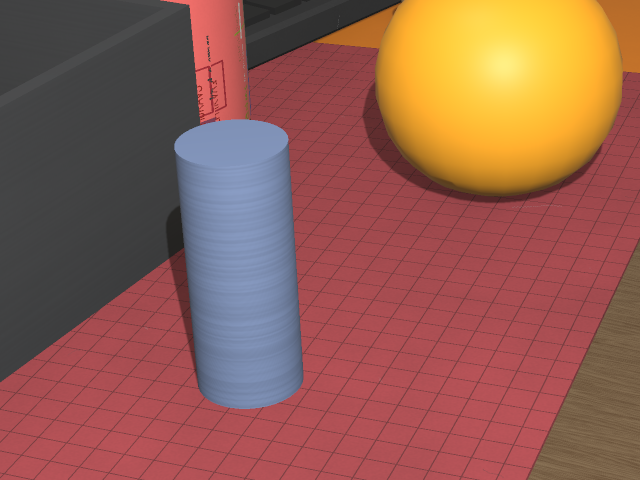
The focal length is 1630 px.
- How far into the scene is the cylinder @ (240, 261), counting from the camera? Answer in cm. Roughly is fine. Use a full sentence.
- From where the picture was taken, the cylinder @ (240, 261) is about 41 cm away.
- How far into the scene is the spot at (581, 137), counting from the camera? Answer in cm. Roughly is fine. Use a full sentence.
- From where the picture was taken, the spot at (581, 137) is about 50 cm away.
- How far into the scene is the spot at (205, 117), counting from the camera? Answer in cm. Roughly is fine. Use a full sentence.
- From where the picture was taken, the spot at (205, 117) is about 56 cm away.
